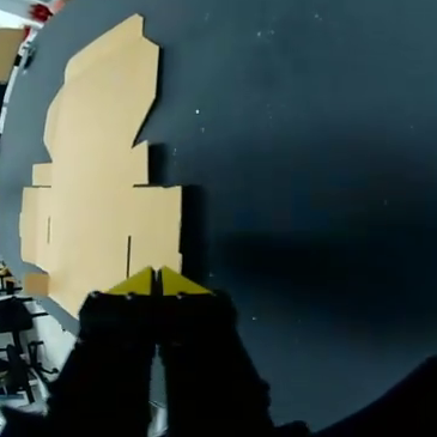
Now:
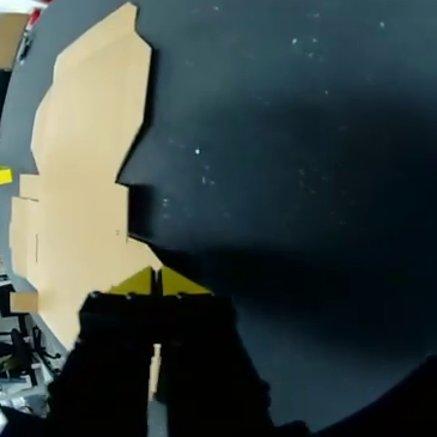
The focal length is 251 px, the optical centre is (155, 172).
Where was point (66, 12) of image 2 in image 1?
[72, 23]
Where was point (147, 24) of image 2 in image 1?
[153, 30]
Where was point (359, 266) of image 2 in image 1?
[323, 166]
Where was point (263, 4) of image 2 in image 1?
[240, 11]
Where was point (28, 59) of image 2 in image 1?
[31, 68]
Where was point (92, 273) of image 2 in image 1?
[110, 232]
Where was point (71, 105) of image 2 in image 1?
[85, 99]
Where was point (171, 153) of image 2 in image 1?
[178, 117]
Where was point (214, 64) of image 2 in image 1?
[207, 53]
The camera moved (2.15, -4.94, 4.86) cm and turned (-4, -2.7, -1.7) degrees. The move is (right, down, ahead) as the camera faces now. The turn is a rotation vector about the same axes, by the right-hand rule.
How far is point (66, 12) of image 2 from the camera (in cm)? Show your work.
Match in image 1: (72, 23)
Lens distortion: too large to triangulate
Depth by eye: about 37.7 cm
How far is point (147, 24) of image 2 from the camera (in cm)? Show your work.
Match in image 1: (153, 30)
Lens distortion: too large to triangulate
Depth by eye: about 19.4 cm
